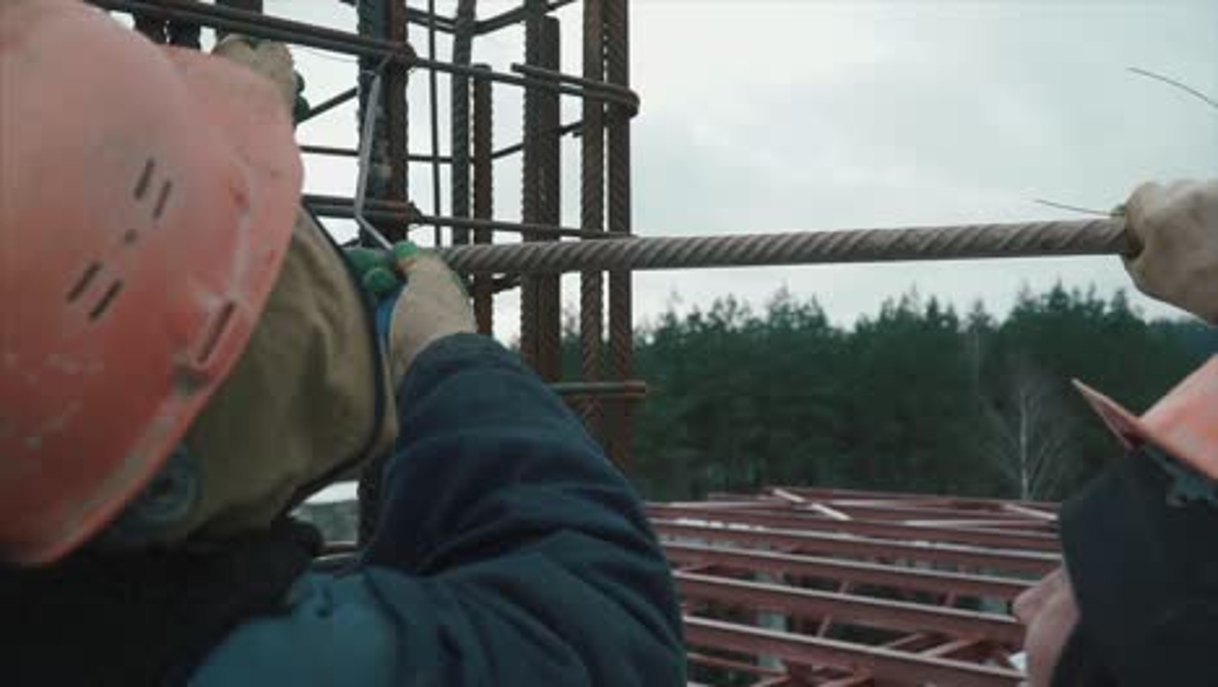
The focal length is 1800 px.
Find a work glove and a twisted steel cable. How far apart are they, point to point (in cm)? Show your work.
Work glove: pixel (412, 300), depth ≈ 190.8 cm
Twisted steel cable: pixel (800, 245), depth ≈ 196.6 cm
Gap across the image ≈ 42.2 cm
Depth gap = 196.6 - 190.8 = 5.8 cm
Straight-line distance = sqrt(gap across the image^2 + depth gap^2) = sqrt(42.2^2 + 5.8^2) = 42.6 cm
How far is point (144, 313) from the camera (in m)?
1.556
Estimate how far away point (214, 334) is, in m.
1.579
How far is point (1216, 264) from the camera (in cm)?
171.9
